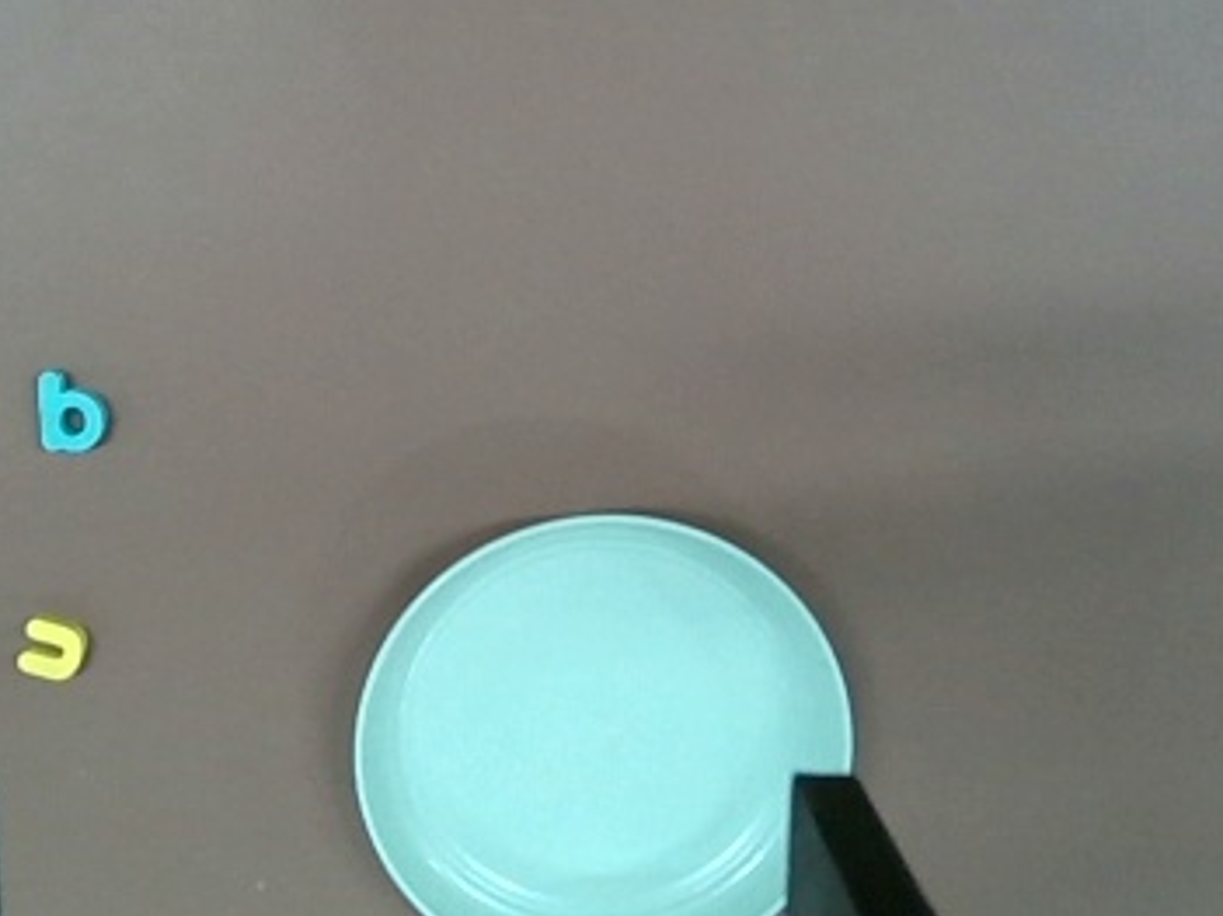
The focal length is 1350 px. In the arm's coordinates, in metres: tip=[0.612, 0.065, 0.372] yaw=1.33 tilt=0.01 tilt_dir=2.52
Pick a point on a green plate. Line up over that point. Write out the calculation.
Green plate: pixel (608, 747)
Going straight down, the gripper lands at: (453, 360)
Offset right in the picture ≈ 0.061 m
Offset up in the picture ≈ -0.164 m
Picture right, in the arm's axes = (cos(yaw), sin(yaw)) = (cos(1.33), sin(1.33)) = (0.238, 0.971)
Picture up, in the arm's axes = (-sin(yaw), cos(yaw)) = (-0.971, 0.238)
Move = offset right × picture right + offset up × picture up = 0.061 × (0.238, 0.971) + (-0.164) × (-0.971, 0.238) = (0.174, 0.020) m
Target = tip + move = (0.612, 0.065) + (0.174, 0.020) = (0.786, 0.085) m
Length of the move = √(0.174² + 0.020²) = 0.175 m
Lined up already (within 0.02 m)? 0.175 ≥ 0.02, so no
